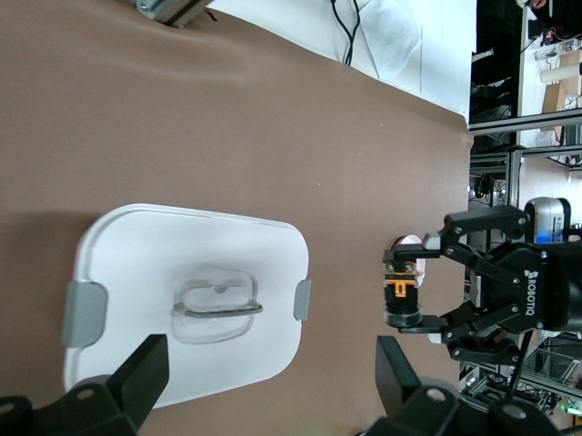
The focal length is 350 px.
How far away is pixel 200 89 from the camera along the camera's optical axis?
58.6 centimetres

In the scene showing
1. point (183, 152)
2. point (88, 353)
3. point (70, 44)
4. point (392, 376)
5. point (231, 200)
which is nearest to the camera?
point (392, 376)

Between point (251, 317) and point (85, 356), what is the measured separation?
0.20m

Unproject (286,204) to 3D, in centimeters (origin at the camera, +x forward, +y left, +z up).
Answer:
(72.8, 1.4, 3.5)

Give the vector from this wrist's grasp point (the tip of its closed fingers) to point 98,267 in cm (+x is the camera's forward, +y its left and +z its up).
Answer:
(19.2, 18.8, 1.6)

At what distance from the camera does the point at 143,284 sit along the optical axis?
0.39m

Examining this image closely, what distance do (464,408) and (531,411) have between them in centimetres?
1.7

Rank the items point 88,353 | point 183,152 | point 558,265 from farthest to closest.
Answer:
point 183,152, point 88,353, point 558,265

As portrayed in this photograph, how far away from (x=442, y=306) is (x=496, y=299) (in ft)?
3.43

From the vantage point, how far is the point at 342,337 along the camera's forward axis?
87.3 cm

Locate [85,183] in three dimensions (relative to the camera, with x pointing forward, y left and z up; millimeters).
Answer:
(482, 286, 54)

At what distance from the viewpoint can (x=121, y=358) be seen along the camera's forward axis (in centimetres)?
37.6

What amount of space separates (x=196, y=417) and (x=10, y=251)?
0.40m

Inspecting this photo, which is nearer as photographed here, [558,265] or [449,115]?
[558,265]

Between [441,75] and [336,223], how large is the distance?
708 mm

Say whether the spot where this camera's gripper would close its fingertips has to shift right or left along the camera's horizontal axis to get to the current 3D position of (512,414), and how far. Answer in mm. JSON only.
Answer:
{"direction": "right", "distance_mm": 69}

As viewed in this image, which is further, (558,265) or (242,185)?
(242,185)

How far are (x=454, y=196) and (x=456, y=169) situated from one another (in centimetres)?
9.8

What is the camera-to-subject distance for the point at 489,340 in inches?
12.10

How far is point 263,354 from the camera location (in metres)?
0.51

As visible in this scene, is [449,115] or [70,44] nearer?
[70,44]

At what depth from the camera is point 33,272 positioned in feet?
1.47

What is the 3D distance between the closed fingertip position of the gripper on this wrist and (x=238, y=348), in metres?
0.34

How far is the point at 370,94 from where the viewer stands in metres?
0.90

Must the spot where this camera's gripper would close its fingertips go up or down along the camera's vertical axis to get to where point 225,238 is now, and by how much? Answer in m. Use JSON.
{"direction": "up", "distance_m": 0.041}

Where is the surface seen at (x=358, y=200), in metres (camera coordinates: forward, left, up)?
(0.888, -0.163, 0.054)

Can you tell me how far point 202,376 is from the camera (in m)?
0.44
